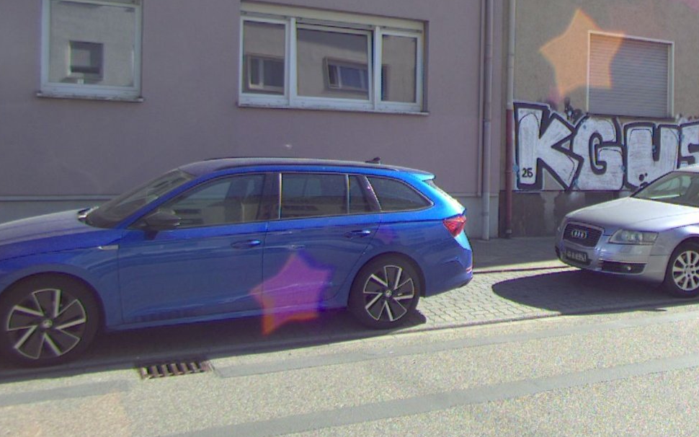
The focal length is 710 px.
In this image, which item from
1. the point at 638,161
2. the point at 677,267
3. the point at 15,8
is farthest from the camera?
the point at 638,161

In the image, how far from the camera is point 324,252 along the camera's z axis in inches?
250

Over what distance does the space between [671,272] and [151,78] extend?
711 cm

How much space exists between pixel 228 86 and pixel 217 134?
66 cm

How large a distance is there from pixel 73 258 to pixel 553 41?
901 centimetres

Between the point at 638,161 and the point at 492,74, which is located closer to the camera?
the point at 492,74

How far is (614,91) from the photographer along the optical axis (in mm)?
12587

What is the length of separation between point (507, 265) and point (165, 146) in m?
4.87

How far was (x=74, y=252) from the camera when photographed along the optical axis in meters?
5.71

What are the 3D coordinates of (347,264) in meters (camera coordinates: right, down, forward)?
(0.01, 0.38, 6.42)

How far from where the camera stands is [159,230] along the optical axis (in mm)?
5878

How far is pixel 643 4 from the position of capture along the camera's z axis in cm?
1257

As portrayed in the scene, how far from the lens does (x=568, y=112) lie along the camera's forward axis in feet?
40.0

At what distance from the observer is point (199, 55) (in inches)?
399

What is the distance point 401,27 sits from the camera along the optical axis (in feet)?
36.8

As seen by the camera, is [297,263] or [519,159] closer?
[297,263]

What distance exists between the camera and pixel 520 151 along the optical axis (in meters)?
11.9

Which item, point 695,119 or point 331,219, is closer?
point 331,219

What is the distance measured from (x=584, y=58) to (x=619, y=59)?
0.90 metres

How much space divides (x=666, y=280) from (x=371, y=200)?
3.80m

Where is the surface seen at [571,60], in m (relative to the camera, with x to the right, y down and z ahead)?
(3.96, -2.72, 12.12)

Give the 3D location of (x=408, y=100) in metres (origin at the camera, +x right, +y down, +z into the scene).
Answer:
(0.96, -1.83, 11.39)

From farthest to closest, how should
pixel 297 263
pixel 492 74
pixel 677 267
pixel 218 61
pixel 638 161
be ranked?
pixel 638 161 → pixel 492 74 → pixel 218 61 → pixel 677 267 → pixel 297 263
